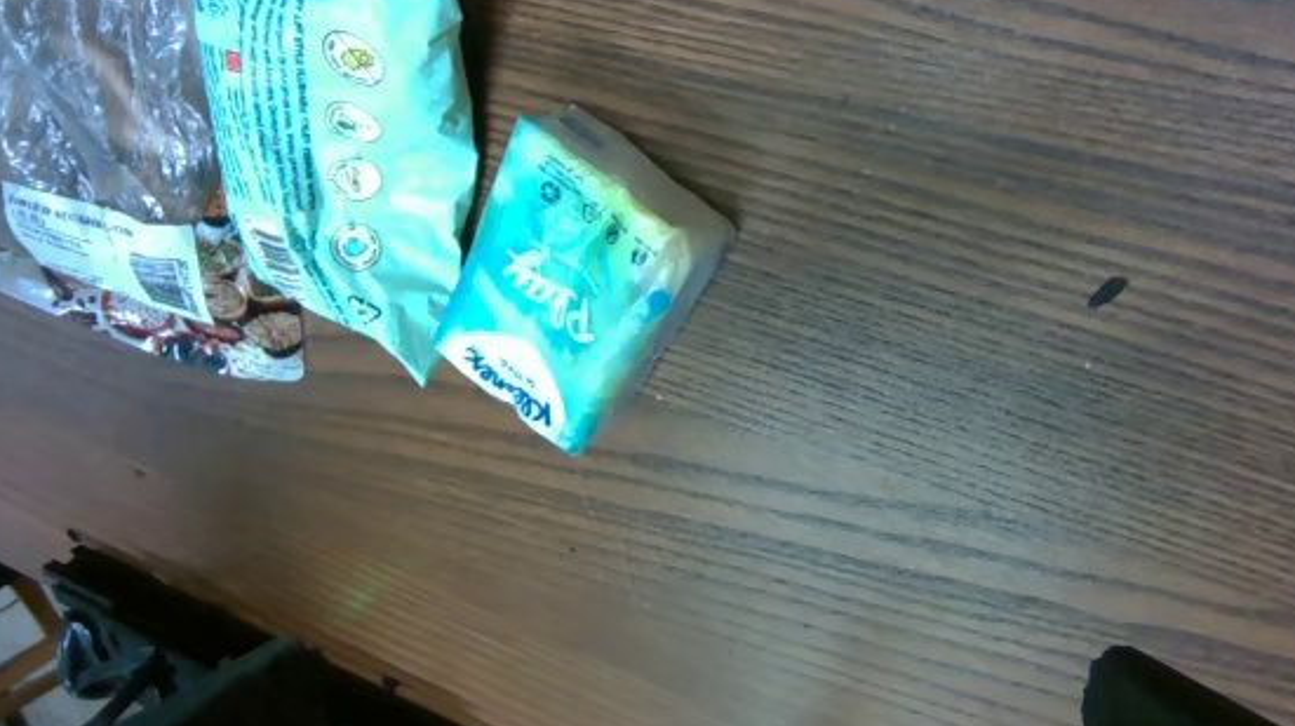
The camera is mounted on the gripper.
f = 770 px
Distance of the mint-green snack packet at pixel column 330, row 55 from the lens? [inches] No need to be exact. 6 inches
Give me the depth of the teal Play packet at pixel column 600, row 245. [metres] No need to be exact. 0.17 metres
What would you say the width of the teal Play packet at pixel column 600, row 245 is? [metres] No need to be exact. 0.05 metres
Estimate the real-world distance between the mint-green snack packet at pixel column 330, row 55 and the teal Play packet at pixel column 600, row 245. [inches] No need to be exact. 3 inches
